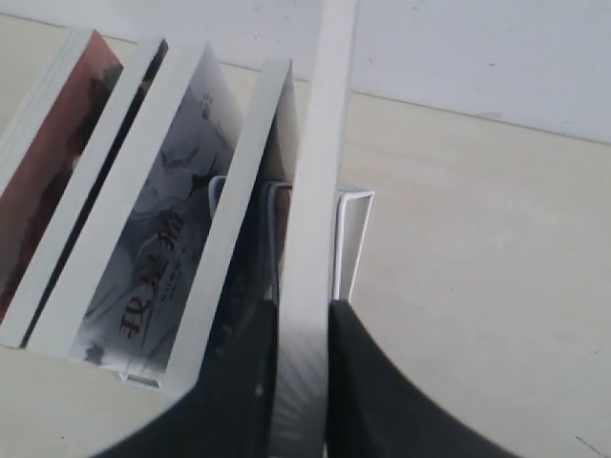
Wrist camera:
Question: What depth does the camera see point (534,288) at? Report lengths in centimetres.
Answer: 34.9 centimetres.

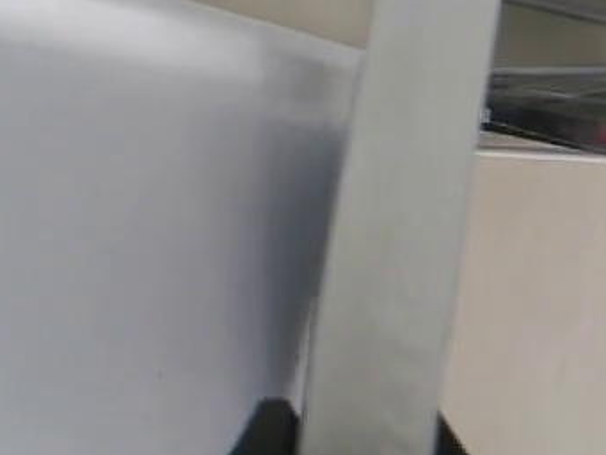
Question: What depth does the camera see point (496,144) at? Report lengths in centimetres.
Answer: 34.3 centimetres.

